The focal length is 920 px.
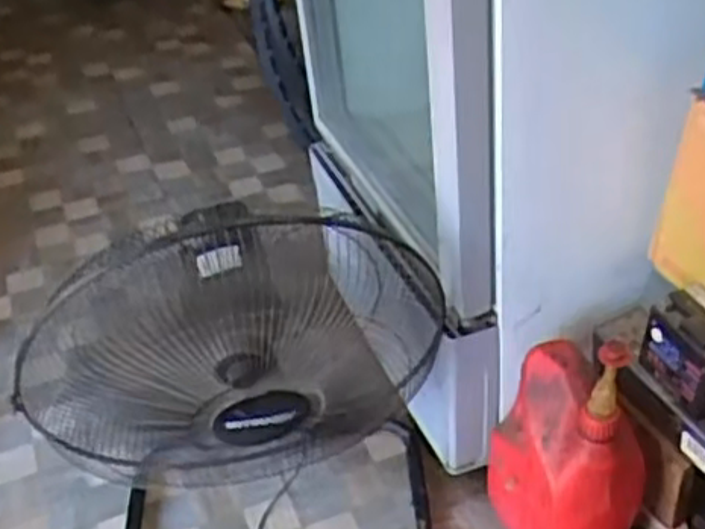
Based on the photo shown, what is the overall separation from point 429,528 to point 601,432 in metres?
0.377

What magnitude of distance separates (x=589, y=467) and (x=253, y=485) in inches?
19.19

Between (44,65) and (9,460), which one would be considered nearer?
(9,460)

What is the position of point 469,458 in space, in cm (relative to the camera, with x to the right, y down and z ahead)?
(16.7, 27.8, 129.6)

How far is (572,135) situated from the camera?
1142 mm

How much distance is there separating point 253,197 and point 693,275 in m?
1.081

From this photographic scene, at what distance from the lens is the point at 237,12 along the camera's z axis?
2.421 metres

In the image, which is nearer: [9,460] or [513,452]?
[513,452]

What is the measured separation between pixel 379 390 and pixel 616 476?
1.166 ft

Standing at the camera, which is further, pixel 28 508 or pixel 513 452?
pixel 28 508

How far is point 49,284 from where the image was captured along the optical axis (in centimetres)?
177.5

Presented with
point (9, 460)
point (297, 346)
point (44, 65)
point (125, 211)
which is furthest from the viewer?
point (44, 65)

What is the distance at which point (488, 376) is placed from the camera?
1.214 m

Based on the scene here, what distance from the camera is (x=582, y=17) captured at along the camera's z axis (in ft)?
2.894

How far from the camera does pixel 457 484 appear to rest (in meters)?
1.323

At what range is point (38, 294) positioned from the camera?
5.725 ft

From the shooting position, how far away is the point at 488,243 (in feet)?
3.477

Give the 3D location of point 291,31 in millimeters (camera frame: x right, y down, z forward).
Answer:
(-136, -534, 2174)

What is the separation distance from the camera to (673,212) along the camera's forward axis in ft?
3.424

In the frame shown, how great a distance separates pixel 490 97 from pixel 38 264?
4.010ft

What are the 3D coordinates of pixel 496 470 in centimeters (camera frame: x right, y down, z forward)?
(19.6, 28.2, 123.5)

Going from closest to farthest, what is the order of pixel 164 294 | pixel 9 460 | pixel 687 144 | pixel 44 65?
pixel 164 294 < pixel 687 144 < pixel 9 460 < pixel 44 65

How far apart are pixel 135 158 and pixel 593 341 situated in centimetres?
122.6
